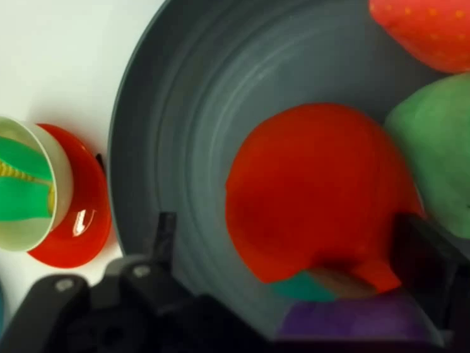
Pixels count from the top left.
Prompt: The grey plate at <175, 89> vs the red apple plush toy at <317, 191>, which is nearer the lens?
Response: The red apple plush toy.

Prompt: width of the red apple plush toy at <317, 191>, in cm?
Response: 6.9cm.

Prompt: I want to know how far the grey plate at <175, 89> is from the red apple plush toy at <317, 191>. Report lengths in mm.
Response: 112mm.

